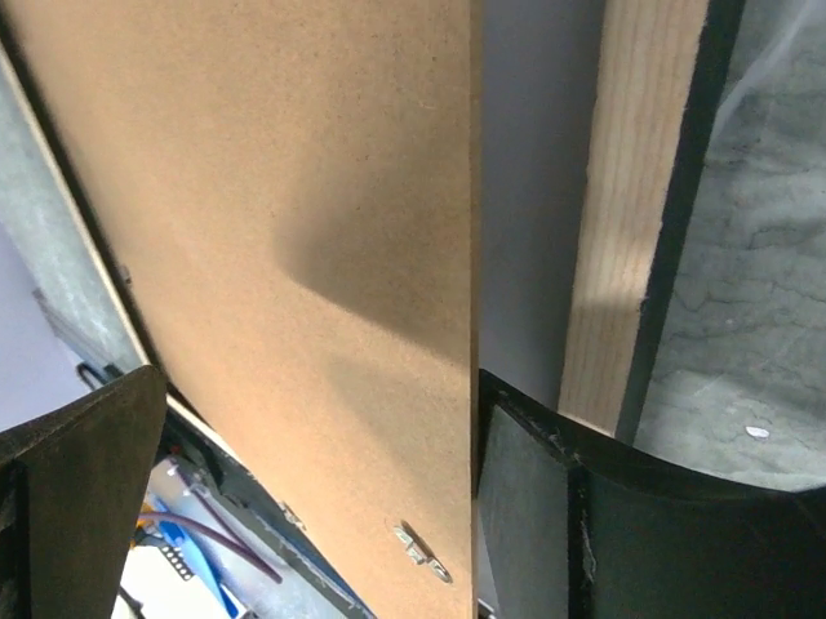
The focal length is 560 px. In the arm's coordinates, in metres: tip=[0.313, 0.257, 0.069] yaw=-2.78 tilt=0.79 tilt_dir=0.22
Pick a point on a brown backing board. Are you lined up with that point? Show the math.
Brown backing board: at (265, 121)
Going straight down, the gripper lands at: (358, 342)
Gap right in the picture ≈ -0.036 m
Gap up in the picture ≈ 0.053 m
Picture right, in the arm's axes = (cos(yaw), sin(yaw)) = (cos(-2.78), sin(-2.78)) = (-0.935, -0.354)
Picture up, in the arm's axes = (-sin(yaw), cos(yaw)) = (0.354, -0.935)
Move = gap right · picture right + gap up · picture up = -0.036 · (-0.935, -0.354) + 0.053 · (0.354, -0.935) = (0.052, -0.037) m
Goal = tip + move = (0.313, 0.257) + (0.052, -0.037) = (0.365, 0.220) m
Length of the move = √(0.052² + (-0.037)²) = 0.064 m
Lined up (within 0.02 m)? 0.064 ≥ 0.02, so no
